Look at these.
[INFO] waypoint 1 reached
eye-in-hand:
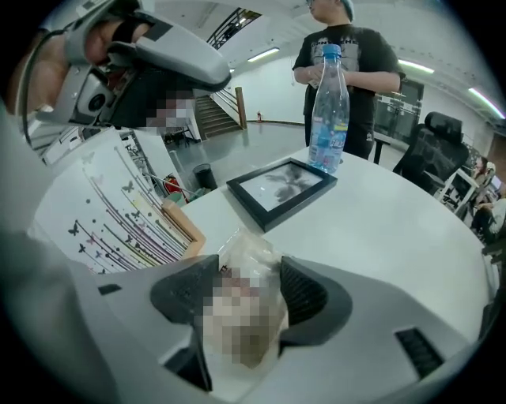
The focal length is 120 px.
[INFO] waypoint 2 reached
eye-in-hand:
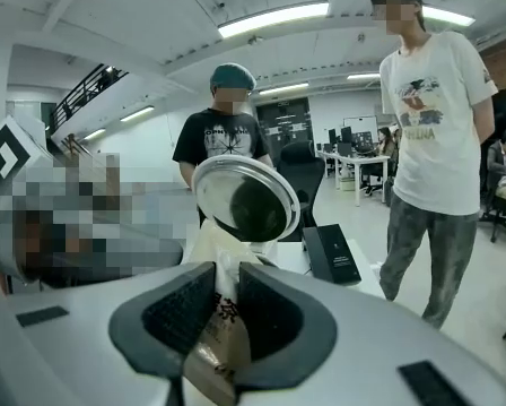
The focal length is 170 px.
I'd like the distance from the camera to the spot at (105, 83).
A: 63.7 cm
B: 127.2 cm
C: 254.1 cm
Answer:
C
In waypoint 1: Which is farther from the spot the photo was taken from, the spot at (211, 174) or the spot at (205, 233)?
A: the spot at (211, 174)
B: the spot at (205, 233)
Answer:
A
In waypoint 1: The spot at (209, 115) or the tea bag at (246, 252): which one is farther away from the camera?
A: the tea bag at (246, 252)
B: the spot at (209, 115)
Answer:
B
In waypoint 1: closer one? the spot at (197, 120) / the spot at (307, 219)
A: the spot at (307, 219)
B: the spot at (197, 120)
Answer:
A
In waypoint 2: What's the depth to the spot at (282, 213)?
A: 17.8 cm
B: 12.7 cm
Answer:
A
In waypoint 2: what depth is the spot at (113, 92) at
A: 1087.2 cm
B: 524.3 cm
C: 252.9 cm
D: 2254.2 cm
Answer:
C
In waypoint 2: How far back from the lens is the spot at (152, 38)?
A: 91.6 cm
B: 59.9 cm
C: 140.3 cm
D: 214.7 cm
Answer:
C
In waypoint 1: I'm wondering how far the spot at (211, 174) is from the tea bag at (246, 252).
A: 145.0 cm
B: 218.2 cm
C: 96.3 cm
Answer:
A
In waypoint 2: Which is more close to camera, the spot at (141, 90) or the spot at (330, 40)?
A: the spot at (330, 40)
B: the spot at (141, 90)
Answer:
A
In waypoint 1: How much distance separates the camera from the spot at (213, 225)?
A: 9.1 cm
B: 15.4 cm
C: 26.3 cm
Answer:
B
